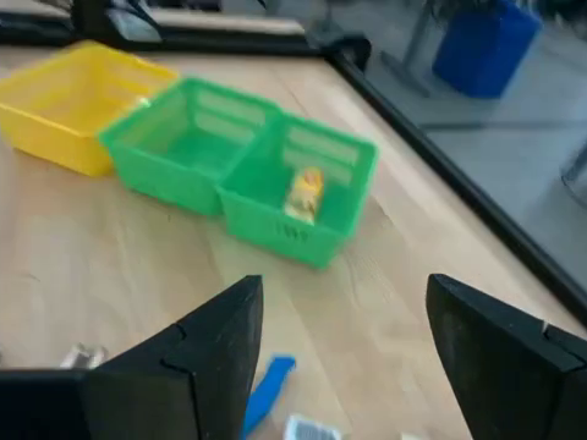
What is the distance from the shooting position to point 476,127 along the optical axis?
8.766 feet

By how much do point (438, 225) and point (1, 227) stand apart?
39.7cm

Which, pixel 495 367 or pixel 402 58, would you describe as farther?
pixel 402 58

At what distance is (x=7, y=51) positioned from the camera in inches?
20.02

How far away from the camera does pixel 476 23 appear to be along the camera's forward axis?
2844 millimetres

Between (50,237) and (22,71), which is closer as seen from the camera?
(50,237)

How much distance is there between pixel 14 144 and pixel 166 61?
27.2 cm

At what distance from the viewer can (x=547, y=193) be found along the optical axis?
2.207 meters

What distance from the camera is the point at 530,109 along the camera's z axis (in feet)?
10.248

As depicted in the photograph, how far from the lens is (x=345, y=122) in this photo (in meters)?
0.552

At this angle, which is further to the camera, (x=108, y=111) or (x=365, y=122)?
(x=365, y=122)

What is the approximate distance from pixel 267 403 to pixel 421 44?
328.0 centimetres

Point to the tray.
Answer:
(231, 159)

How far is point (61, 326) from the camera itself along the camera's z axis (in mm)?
264

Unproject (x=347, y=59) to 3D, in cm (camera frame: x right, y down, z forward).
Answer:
(9.9, -28.9, 70.9)

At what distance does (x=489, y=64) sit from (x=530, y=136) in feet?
2.044

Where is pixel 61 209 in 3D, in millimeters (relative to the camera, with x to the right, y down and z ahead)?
(-194, -9, 338)

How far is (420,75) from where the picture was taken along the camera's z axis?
3.166 meters
